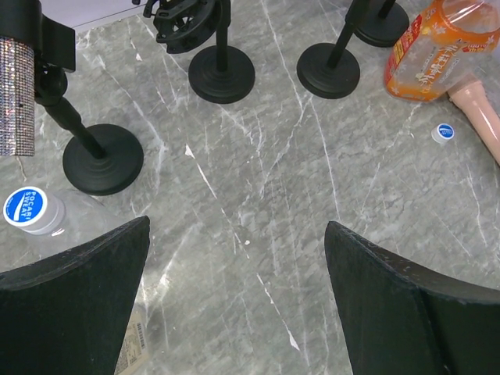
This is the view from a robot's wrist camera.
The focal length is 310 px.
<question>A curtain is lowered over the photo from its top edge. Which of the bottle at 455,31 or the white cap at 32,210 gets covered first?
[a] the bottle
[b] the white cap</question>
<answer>[a] the bottle</answer>
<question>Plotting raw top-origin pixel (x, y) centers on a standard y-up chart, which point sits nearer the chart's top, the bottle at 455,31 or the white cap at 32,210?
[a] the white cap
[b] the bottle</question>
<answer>[a] the white cap</answer>
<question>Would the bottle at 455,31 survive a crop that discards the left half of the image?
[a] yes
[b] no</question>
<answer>[a] yes</answer>
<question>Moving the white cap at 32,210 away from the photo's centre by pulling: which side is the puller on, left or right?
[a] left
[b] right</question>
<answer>[a] left</answer>
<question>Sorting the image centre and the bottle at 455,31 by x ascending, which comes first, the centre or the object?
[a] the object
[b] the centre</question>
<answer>[b] the centre</answer>
